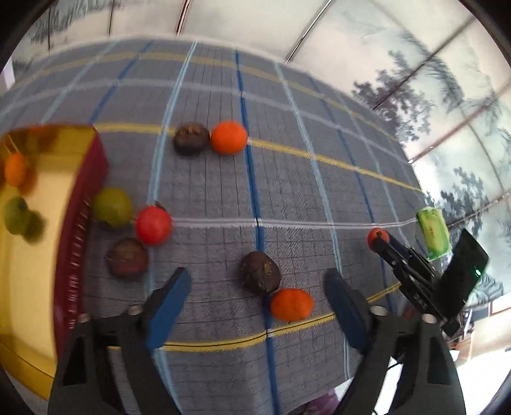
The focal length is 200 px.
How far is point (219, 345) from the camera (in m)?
0.140
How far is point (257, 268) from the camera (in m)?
0.155
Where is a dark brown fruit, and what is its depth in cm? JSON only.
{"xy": [259, 273], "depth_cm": 15.4}
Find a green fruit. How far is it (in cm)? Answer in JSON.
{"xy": [112, 208], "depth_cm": 12.0}
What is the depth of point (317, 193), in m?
0.251
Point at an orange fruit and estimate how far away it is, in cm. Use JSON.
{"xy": [229, 137], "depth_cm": 19.1}
